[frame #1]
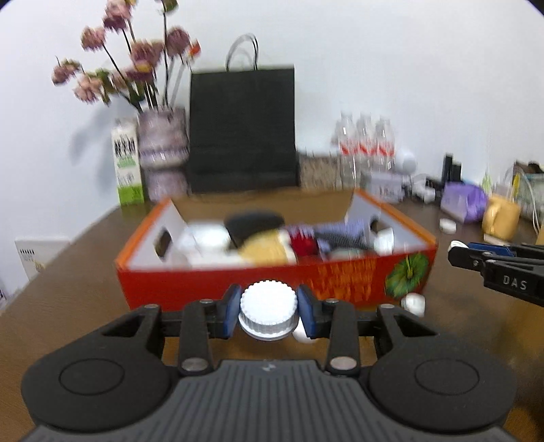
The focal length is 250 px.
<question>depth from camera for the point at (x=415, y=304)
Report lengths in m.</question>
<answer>Around 0.240 meters.</answer>
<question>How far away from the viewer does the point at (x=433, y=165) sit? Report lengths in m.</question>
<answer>Around 0.741 meters.</answer>
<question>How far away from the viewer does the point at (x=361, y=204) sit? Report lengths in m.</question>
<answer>Around 0.420 meters.</answer>
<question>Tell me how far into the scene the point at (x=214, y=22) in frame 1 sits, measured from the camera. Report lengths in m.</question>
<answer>Around 0.538 meters.</answer>
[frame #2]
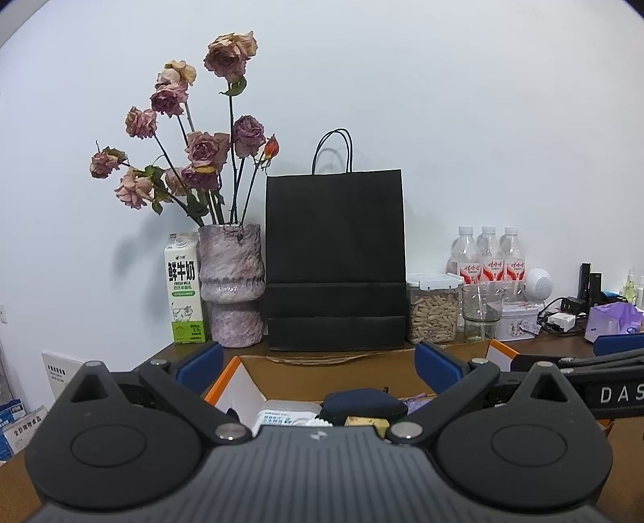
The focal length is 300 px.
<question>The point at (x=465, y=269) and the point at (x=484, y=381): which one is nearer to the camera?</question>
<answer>The point at (x=484, y=381).</answer>
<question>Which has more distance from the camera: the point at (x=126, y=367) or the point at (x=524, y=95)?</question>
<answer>The point at (x=126, y=367).</answer>
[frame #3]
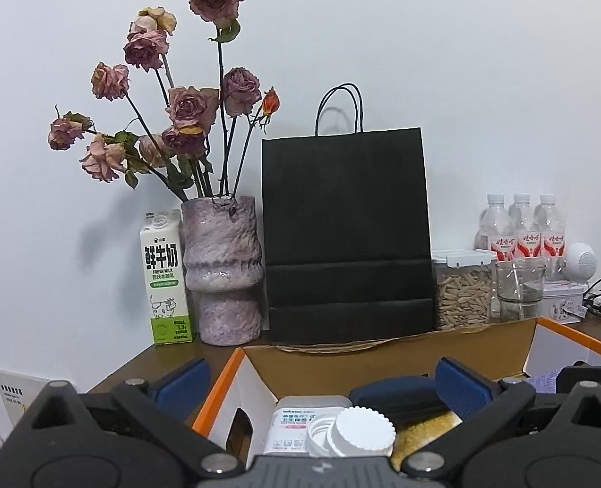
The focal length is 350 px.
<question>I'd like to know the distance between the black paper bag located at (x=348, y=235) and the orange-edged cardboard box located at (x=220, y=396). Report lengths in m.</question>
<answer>Around 0.351 meters.</answer>
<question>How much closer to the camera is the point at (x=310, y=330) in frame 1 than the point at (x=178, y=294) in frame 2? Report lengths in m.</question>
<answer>0.485 meters.</answer>
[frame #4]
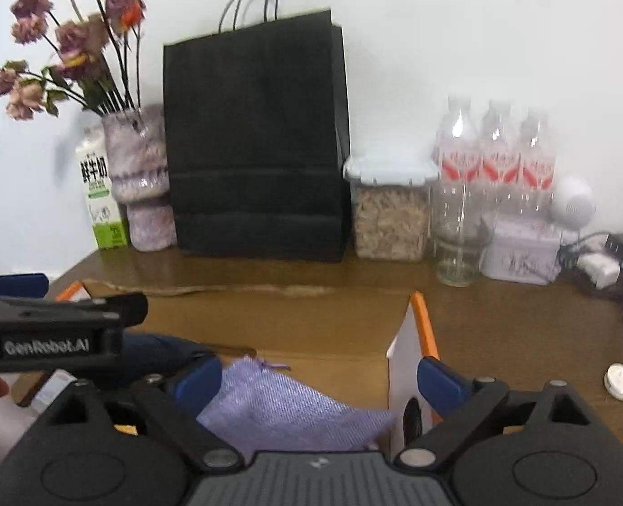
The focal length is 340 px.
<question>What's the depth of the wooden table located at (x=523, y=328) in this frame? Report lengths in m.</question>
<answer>Around 0.299 meters.</answer>
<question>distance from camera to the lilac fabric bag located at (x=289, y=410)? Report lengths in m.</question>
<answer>Around 0.224 meters.</answer>
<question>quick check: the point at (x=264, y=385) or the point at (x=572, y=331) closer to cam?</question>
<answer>The point at (x=264, y=385).</answer>
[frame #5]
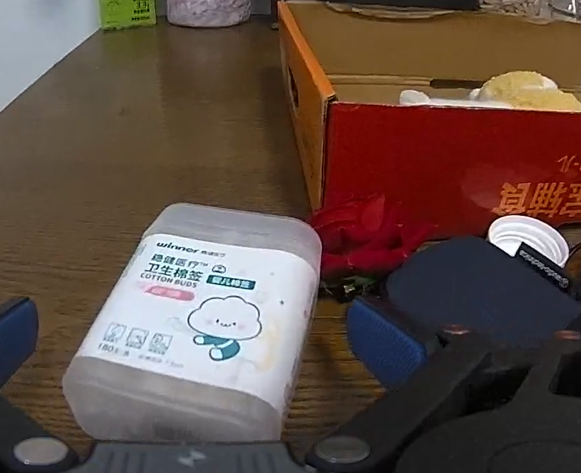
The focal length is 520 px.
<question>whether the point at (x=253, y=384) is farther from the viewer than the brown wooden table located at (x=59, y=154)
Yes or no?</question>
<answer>No.</answer>
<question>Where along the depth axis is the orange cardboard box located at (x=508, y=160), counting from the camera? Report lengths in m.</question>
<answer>Around 0.227 meters.</answer>
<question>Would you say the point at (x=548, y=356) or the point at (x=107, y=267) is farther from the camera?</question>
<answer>The point at (x=107, y=267).</answer>
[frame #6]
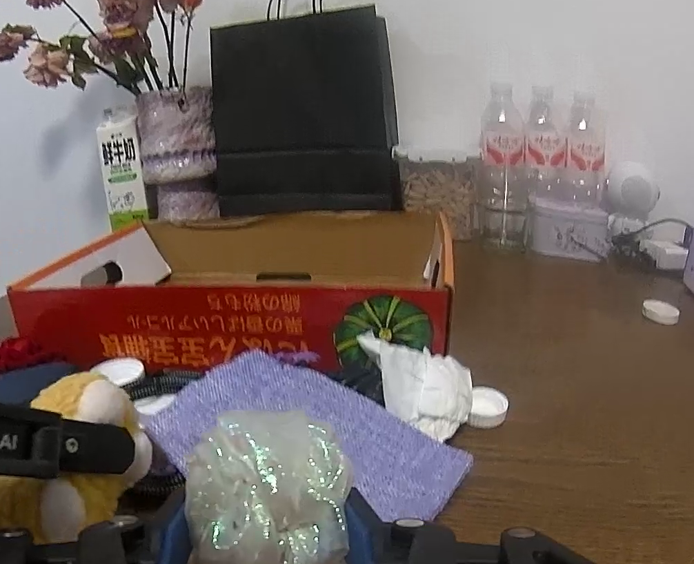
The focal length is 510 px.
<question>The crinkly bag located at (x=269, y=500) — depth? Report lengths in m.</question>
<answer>Around 0.118 meters.</answer>
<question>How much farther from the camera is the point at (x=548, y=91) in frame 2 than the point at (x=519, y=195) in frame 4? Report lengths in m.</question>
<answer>0.148 meters.</answer>
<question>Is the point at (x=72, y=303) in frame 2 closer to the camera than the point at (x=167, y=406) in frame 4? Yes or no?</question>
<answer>No.</answer>
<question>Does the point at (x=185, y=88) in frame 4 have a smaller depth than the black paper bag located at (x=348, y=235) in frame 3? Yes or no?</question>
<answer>Yes.</answer>
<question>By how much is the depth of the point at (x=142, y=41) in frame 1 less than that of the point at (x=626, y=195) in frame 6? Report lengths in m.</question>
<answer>0.288 meters.</answer>
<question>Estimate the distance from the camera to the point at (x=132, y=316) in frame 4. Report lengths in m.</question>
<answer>Around 0.167 meters.</answer>
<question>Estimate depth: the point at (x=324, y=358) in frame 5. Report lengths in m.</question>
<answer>Around 0.196 meters.</answer>
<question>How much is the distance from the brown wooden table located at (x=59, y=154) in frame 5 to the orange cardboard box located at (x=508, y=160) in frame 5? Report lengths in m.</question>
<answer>Around 0.276 meters.</answer>
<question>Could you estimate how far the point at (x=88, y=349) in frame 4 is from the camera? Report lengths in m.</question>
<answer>Around 0.125 meters.</answer>
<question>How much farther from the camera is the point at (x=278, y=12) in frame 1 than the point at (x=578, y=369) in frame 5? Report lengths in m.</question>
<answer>0.447 meters.</answer>
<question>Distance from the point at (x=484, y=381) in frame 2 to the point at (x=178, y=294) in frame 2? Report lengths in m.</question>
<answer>Around 0.616 meters.</answer>
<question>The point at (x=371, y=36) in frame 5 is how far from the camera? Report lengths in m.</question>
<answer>Around 0.413 meters.</answer>
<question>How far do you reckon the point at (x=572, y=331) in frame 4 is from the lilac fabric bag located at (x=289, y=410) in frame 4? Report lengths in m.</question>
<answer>Around 0.313 meters.</answer>
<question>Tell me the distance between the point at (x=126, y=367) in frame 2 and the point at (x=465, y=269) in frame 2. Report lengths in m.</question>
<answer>Around 0.955 meters.</answer>
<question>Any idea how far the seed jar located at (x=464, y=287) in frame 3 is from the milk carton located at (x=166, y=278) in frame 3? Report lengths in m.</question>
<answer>Around 0.502 meters.</answer>
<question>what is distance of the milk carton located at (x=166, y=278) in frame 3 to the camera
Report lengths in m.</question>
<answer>Around 0.586 meters.</answer>
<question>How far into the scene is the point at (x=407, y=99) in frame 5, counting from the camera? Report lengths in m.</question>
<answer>Around 0.300 meters.</answer>
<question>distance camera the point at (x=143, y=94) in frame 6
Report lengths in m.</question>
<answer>Around 0.722 meters.</answer>
